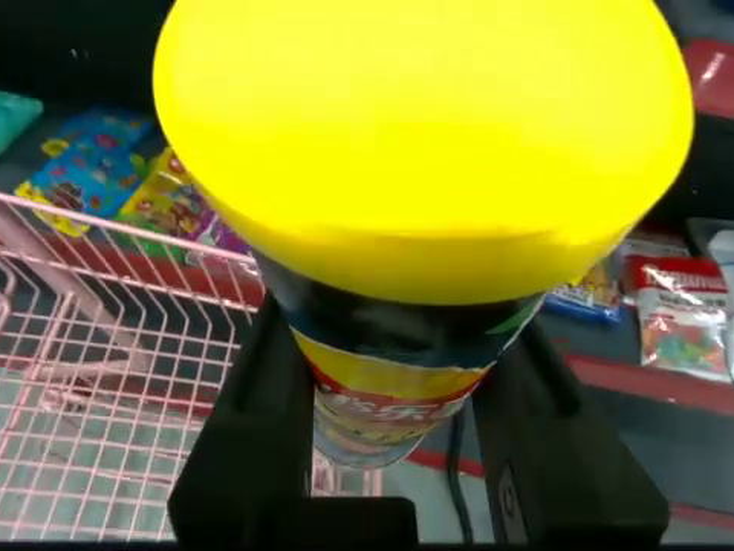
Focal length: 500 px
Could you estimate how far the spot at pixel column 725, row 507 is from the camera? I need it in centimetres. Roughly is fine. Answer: 99 centimetres from the camera.
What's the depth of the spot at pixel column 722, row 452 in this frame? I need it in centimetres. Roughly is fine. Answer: Maybe 105 centimetres.
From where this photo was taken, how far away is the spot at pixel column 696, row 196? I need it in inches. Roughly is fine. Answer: Roughly 31 inches.
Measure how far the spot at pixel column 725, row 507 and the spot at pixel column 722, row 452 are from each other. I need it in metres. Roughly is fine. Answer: About 0.11 metres, straight-line.
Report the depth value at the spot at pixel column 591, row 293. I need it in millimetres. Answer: 674 millimetres, roughly.
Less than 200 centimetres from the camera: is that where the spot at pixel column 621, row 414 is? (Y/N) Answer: Y
